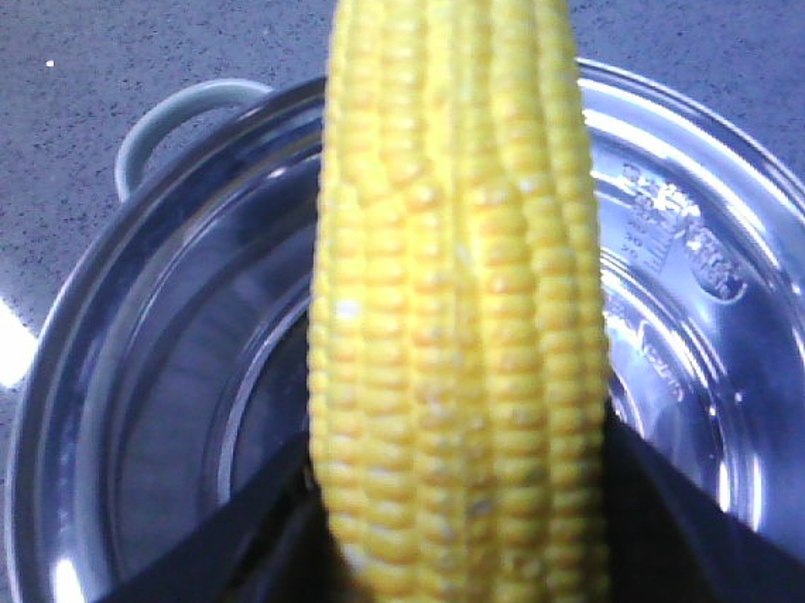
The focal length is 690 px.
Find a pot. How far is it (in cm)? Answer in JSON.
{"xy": [735, 391], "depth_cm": 22.3}
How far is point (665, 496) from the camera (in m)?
0.08
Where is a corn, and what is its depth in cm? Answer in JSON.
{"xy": [452, 321], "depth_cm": 9.1}
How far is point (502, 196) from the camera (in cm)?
9.5
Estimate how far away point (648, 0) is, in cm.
43.8
